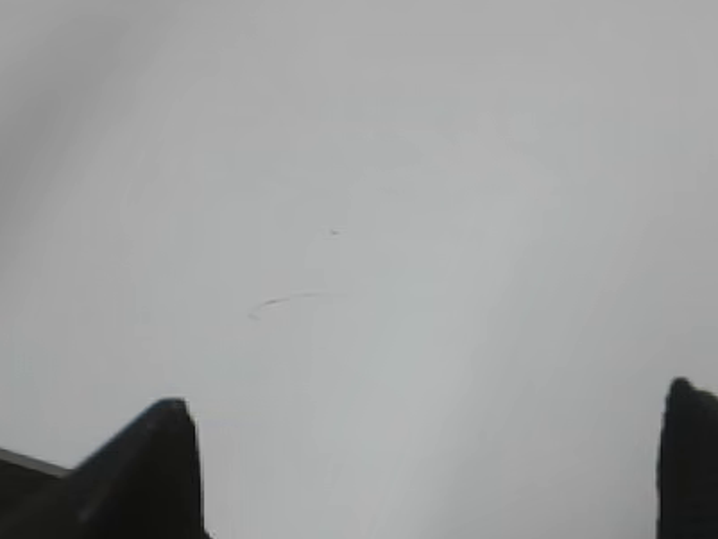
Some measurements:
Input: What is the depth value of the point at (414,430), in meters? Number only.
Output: 0.360
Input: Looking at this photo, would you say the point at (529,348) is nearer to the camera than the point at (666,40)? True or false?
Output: true
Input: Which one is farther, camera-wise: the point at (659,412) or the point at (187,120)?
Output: point at (187,120)
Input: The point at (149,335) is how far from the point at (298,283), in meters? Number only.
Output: 0.068
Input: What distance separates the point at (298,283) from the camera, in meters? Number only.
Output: 0.404
